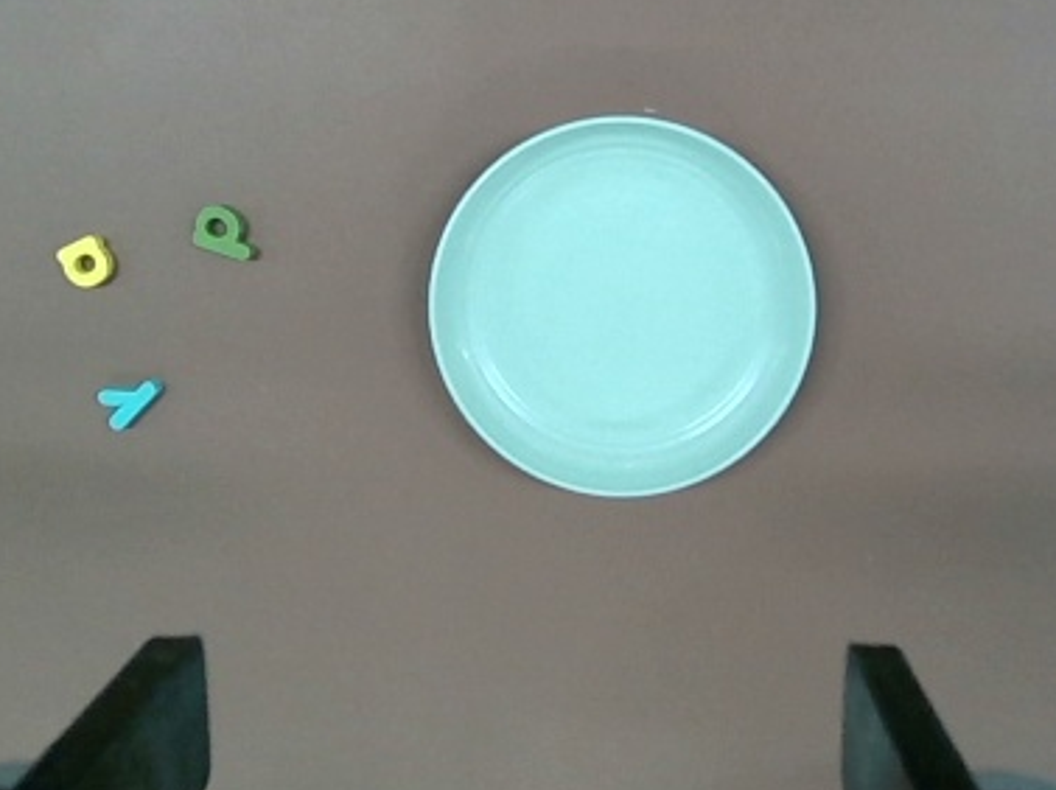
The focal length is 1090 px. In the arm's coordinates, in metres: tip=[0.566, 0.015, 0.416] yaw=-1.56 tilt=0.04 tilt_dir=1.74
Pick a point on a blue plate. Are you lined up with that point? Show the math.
Blue plate: pixel (620, 270)
Going straight down, the gripper lands at: (606, 290)
Error right in the picture ≈ 0.007 m
Error up in the picture ≈ 0.010 m
Picture right, in the arm's axes = (cos(yaw), sin(yaw)) = (cos(-1.56), sin(-1.56)) = (0.011, -1.000)
Picture up, in the arm's axes = (-sin(yaw), cos(yaw)) = (1.000, 0.011)
Move = error right × picture right + error up × picture up = 0.007 × (0.011, -1.000) + 0.010 × (1.000, 0.011) = (0.010, -0.007) m
New position = tip + move = (0.566, 0.015) + (0.010, -0.007) = (0.576, 0.008) m
Distance to move = √(0.010² + (-0.007)²) = 0.012 m
Lined up (within 0.02 m)? 0.012 < 0.02, so yes
